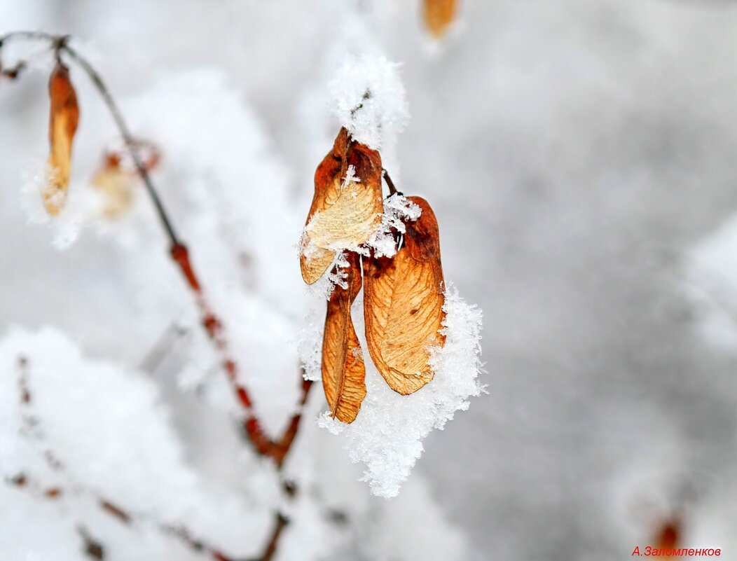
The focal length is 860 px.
Input: How long is it, the brown maple seed at [406, 305]?
Output: 1.0 inches
Input: Let me know whether the cluster of maple seeds at [382, 281] exceeds 2 inches in width.
Output: No
Input: If I'm looking through this camera, how far away is the brown maple seed at [406, 305]?
Output: 4.3 inches
Input: Looking at the brown maple seed at [406, 305], how wide is it?
Output: 0.4 inches
Input: How far does the camera sit from the cluster of maple seeds at [382, 281]?
Output: 4.4 inches
